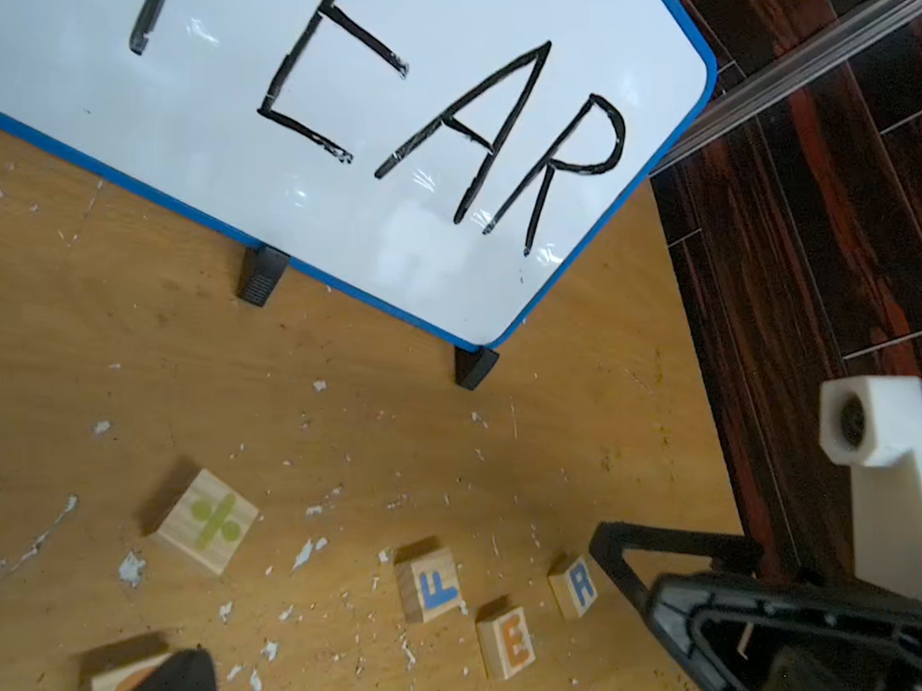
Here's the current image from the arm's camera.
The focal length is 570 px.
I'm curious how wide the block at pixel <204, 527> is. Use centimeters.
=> 3.0 centimeters
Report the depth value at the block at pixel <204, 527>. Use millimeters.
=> 237 millimeters
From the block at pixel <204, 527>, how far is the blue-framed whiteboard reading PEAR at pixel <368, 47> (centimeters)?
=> 20.8 centimeters
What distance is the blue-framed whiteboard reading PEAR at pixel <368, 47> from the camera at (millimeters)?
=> 256 millimeters
